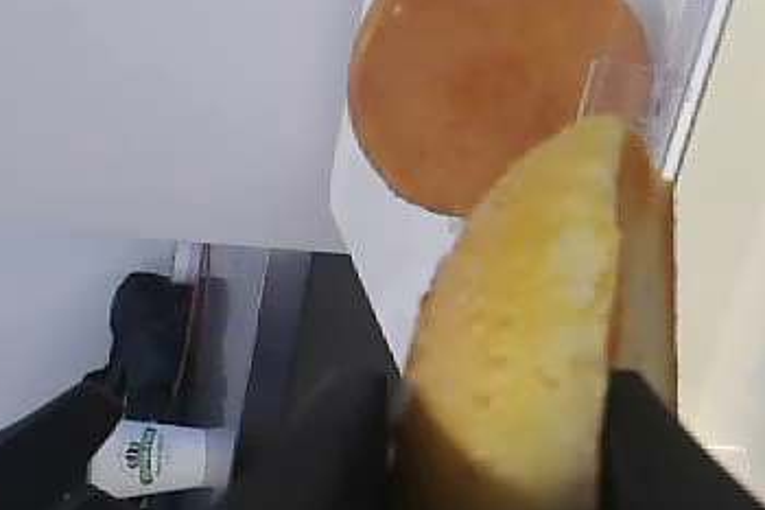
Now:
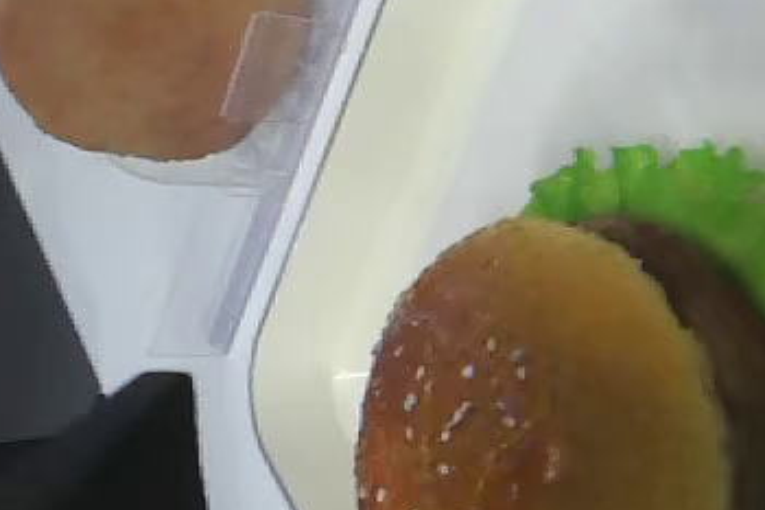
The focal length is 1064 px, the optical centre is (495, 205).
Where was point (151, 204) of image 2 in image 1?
hidden
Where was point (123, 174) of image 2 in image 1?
hidden
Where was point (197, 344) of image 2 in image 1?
hidden
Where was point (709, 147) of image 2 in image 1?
out of view
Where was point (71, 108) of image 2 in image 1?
[418, 168]
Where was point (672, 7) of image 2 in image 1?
out of view
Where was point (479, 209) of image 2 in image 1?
out of view
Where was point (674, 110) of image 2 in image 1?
out of view
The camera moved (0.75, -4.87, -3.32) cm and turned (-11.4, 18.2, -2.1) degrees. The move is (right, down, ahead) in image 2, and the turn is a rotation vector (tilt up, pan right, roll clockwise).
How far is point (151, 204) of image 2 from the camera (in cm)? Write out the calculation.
In image 1: hidden, so can't triangulate
Depth: about 48.3 cm
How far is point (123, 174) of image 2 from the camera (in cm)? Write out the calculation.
In image 1: hidden, so can't triangulate
Depth: about 50.9 cm
